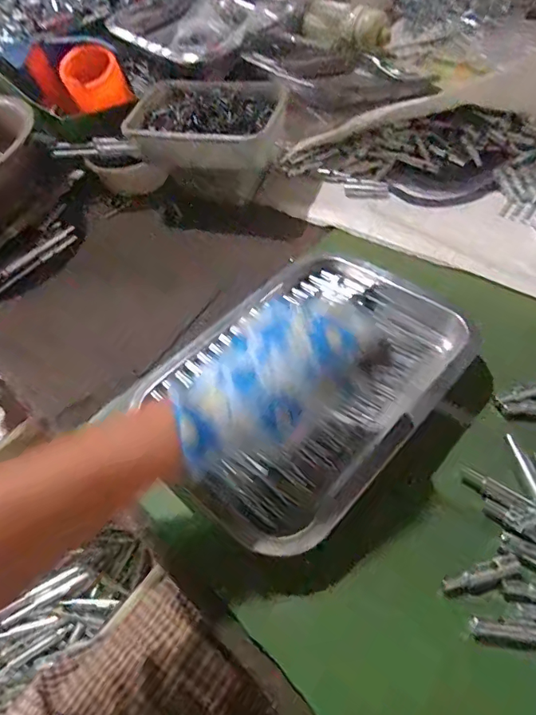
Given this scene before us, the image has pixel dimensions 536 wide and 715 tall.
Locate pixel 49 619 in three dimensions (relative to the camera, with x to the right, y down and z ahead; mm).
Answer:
(-373, 448, 784)

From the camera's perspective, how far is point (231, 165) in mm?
537

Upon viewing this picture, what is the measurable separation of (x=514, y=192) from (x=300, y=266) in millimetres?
270

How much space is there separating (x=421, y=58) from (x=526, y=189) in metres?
0.345

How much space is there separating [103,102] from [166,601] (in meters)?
0.608

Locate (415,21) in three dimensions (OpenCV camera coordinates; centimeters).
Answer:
(25.7, -58.6, 80.1)

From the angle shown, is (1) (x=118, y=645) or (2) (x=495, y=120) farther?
(2) (x=495, y=120)

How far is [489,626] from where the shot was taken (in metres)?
0.278

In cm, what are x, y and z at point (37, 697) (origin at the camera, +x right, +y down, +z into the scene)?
(-20.6, 30.3, 41.0)

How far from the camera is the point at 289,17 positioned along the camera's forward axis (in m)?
0.662

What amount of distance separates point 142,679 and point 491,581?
290 millimetres

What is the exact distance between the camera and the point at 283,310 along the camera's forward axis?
283 millimetres

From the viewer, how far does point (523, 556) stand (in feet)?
0.970

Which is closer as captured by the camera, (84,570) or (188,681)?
(188,681)

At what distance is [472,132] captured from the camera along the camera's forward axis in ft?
1.827

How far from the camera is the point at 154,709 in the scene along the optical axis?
14.41 inches

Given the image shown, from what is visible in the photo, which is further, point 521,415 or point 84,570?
point 84,570

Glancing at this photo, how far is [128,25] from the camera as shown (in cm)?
62.1

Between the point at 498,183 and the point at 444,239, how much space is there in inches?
4.60

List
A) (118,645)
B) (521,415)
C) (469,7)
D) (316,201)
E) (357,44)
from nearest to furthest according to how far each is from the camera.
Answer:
(521,415) → (118,645) → (316,201) → (357,44) → (469,7)

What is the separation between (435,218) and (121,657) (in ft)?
1.748

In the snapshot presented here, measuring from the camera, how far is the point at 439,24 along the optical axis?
792mm

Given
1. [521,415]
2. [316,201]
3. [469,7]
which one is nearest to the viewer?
[521,415]
